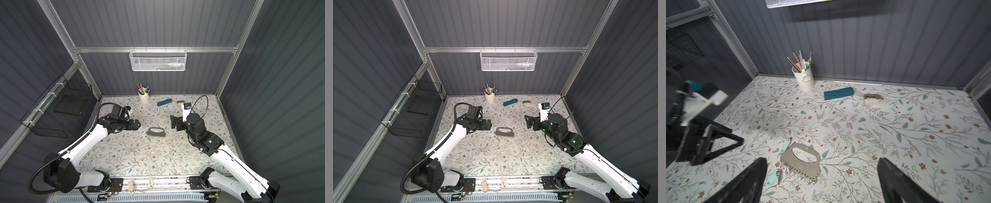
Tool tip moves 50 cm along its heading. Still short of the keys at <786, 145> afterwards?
no
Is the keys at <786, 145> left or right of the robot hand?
left
